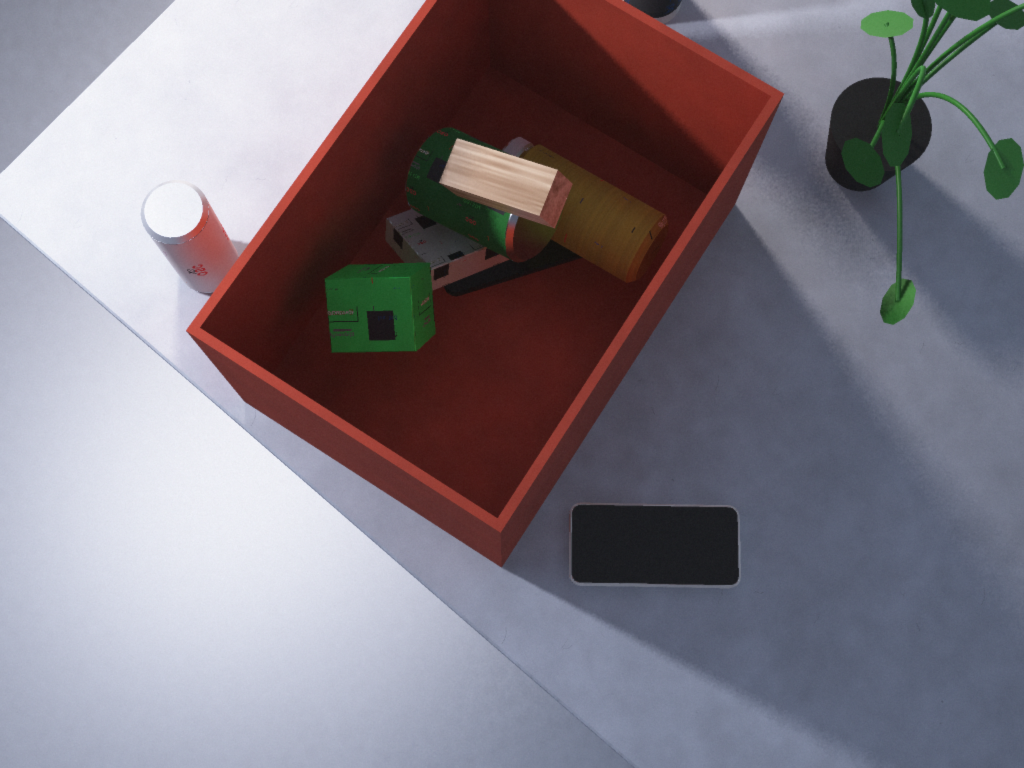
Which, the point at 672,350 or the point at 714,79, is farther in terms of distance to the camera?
the point at 672,350

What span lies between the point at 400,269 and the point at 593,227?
160mm

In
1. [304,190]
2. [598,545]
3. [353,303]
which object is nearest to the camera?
[304,190]

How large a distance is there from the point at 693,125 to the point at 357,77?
0.321 m

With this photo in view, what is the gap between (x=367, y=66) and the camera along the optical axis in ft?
4.071

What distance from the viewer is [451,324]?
1.181 metres

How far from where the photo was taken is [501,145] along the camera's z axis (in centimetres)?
122.0

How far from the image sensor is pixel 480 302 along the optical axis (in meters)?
1.186

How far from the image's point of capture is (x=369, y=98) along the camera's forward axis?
100.2 cm

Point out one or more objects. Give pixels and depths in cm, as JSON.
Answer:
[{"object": "jar", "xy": [601, 217], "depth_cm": 110.7}, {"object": "phone", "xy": [654, 545], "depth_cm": 113.1}]

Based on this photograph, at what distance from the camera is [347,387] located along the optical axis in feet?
3.829

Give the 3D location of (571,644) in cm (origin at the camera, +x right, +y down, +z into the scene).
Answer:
(4.9, 21.2, 112.0)

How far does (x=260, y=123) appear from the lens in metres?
1.227

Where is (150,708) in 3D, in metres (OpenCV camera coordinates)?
(-0.516, 0.463, 1.962)

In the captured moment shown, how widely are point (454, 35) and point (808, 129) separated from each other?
1.119 feet

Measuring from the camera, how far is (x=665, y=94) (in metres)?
1.090

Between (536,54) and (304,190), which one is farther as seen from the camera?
(536,54)

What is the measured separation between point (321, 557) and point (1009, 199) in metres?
1.154
